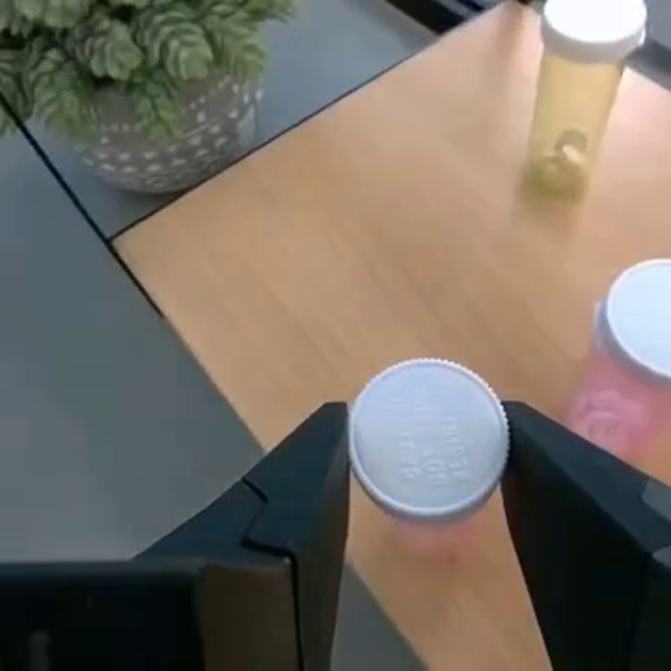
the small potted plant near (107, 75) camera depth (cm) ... 20.7
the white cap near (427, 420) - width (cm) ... 2.7
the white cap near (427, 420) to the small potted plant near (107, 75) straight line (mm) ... 181
